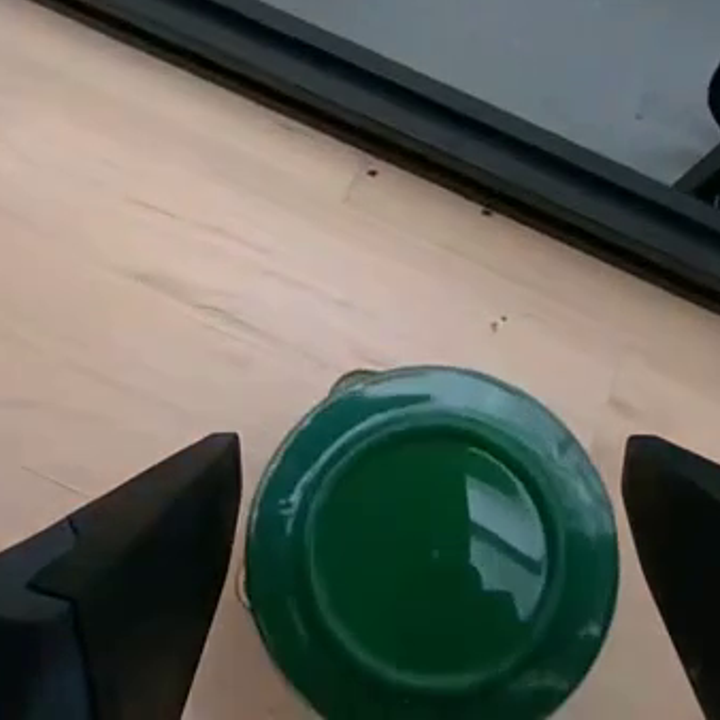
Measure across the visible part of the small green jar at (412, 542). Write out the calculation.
Real size ≈ 4.5 cm
Edge pixels: (243, 542), (616, 542)
Size in pixels = 616 − 243 = 373 px
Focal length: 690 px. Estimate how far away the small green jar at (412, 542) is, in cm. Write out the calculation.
Depth = focal length × real size ÷ size in pixels = 690 × 4.5 ÷ 373 = 8.3 cm
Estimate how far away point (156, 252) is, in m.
0.196
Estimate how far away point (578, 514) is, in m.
0.083
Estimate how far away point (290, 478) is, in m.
0.083
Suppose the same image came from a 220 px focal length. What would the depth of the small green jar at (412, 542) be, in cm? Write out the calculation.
Depth = focal length × real size ÷ size in pixels = 220 × 4.5 ÷ 373 = 2.7 cm
